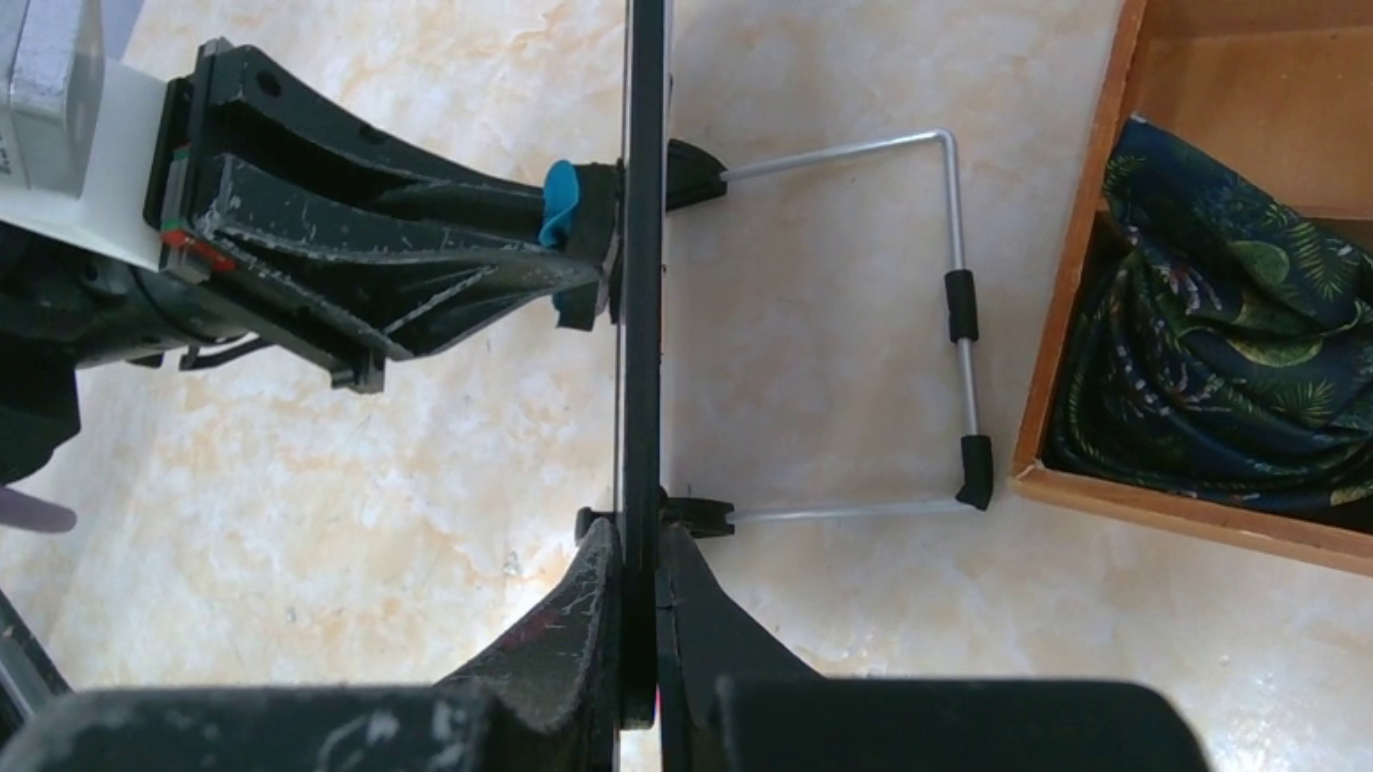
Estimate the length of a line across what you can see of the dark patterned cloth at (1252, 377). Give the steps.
Physical size ≈ 7.6 cm
Opposite edges: (1225, 501), (1289, 208)
Size in the image = √((1289 - 1225)² + (501 - 208)²) = 300 px
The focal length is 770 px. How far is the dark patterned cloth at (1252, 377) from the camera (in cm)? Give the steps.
Depth = focal length × physical size / size in the image = 770 × 7.6 / 300 = 19.5 cm
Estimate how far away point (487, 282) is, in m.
0.267
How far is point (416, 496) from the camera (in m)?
0.422
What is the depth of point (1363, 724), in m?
0.219
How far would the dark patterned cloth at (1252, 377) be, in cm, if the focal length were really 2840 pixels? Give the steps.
Depth = focal length × physical size / size in the image = 2840 × 7.6 / 300 = 71.9 cm
